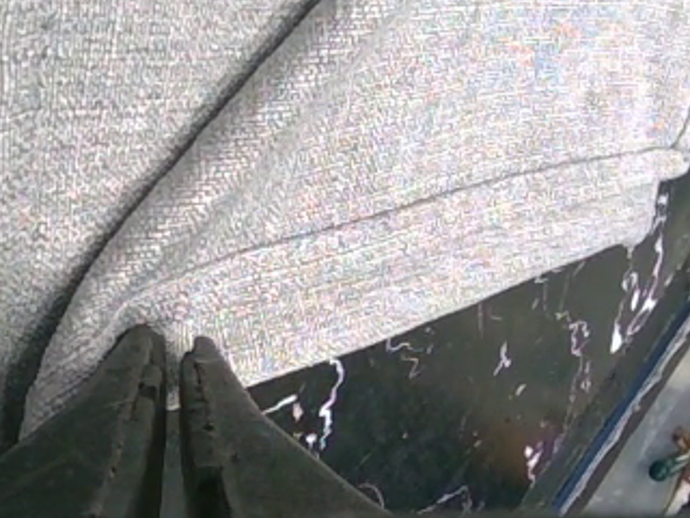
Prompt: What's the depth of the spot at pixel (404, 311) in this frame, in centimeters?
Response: Roughly 21.1 centimeters.

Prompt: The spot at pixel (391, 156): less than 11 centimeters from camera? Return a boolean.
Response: false

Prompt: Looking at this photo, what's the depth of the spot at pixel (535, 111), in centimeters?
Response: The spot at pixel (535, 111) sits about 22.5 centimeters away.

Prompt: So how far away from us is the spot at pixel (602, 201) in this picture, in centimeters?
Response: The camera is 28.3 centimeters from the spot at pixel (602, 201).

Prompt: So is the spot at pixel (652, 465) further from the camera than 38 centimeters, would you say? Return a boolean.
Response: true

